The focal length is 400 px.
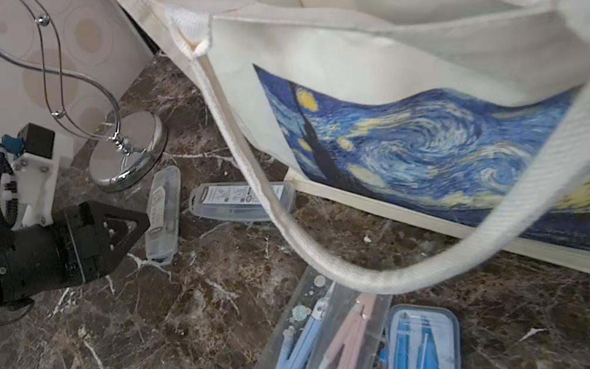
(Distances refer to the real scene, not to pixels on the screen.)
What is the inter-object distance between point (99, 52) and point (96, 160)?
0.847 feet

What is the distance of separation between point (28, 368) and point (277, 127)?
424 mm

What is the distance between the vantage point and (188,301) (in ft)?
1.38

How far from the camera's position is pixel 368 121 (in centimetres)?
23.5

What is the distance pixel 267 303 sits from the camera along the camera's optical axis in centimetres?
38.9

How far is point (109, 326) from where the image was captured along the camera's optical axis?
43.5 cm

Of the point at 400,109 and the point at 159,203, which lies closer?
the point at 400,109

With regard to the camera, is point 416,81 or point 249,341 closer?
point 416,81

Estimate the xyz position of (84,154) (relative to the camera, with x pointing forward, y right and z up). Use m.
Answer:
(0.668, -0.389, 0.052)

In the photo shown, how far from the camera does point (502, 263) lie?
34.9 centimetres

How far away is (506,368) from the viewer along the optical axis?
307 mm

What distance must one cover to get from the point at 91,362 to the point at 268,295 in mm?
223

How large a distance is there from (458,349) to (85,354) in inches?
15.14

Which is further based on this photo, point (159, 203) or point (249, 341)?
point (159, 203)

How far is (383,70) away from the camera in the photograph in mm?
200

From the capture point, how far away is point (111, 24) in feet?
2.46

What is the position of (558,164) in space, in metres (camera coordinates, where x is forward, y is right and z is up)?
(0.146, 0.082, 0.006)

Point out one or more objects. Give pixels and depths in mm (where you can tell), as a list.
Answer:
- cream canvas bag (363, 38)
- chrome hook stand (128, 156): 582 mm
